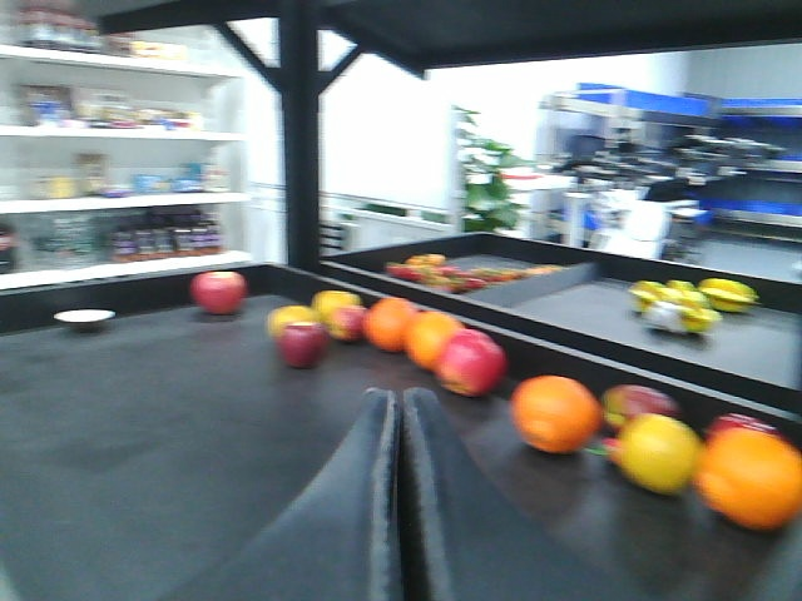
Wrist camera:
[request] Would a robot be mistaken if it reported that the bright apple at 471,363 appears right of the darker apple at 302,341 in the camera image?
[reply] no
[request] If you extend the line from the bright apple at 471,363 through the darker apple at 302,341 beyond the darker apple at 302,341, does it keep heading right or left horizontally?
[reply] left
